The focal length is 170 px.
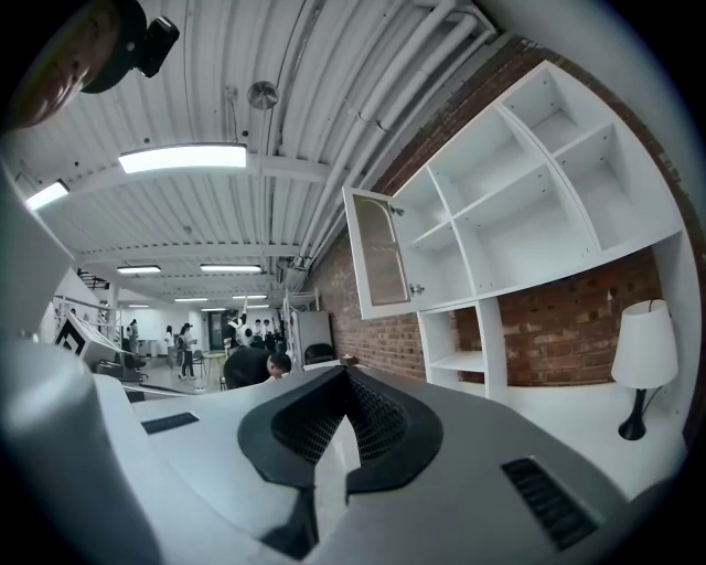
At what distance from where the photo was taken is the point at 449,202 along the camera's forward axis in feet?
1.975

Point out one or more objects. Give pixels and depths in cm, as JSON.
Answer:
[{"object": "door", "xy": [380, 253], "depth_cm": 73.5}]

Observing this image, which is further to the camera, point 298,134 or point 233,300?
point 233,300

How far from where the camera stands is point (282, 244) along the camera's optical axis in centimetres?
316.1

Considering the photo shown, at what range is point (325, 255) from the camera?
2.906 meters

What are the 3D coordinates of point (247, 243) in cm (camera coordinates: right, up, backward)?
(-201.8, 76.7, -286.8)

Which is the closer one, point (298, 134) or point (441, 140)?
point (441, 140)

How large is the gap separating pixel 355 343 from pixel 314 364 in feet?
2.191

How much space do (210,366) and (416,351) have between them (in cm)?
453.0

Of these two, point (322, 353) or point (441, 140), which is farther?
point (322, 353)

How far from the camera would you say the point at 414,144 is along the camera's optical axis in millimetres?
1035

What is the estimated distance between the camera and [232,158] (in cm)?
93.7

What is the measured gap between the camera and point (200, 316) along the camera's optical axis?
3561 mm

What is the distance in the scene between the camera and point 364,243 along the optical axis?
717 millimetres

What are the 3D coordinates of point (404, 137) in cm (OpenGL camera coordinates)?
(43.6, 121.1, -108.7)

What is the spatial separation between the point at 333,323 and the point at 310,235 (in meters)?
1.400

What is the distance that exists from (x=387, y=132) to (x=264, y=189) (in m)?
1.540

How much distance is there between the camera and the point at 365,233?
73.4 cm
